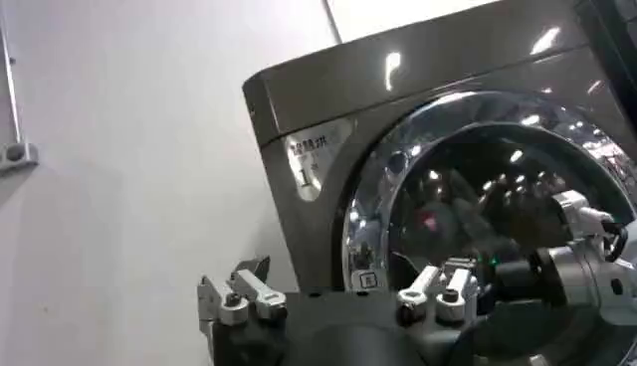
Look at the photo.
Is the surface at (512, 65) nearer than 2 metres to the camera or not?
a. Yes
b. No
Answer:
a
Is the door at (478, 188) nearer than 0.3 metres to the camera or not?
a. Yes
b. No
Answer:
b
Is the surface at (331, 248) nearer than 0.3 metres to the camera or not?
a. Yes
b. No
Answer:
b
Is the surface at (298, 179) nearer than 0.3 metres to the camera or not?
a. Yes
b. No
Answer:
b
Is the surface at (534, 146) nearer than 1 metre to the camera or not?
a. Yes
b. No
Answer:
a
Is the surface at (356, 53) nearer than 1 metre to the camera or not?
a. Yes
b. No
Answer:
a
